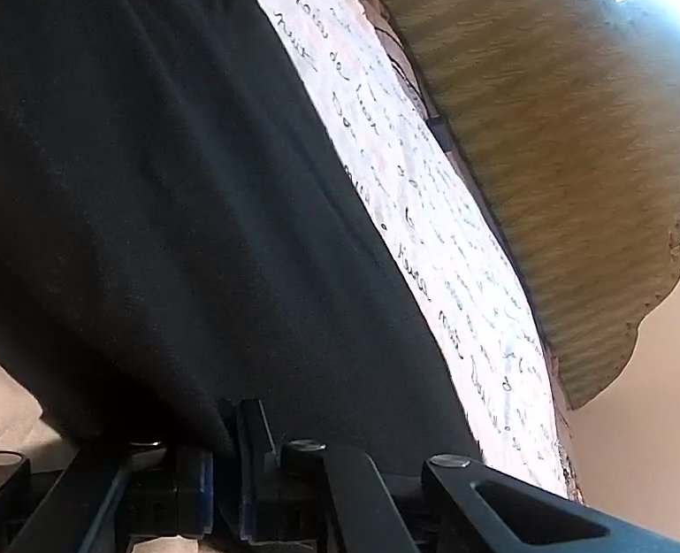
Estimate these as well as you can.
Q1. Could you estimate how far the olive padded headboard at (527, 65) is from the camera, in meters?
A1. Around 1.58 m.

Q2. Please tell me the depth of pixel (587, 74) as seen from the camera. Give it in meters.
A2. I'd say 1.60 m.

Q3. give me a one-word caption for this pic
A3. Bedding

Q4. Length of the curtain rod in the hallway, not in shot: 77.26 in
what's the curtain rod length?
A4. The curtain rod is 77.26 in long.

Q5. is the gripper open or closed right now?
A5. The gripper looks closed or nearly so, with its black fingers close together near the bottom of the view.

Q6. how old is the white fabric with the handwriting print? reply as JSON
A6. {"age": null, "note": "can't tell the fabric's age from a photo"}

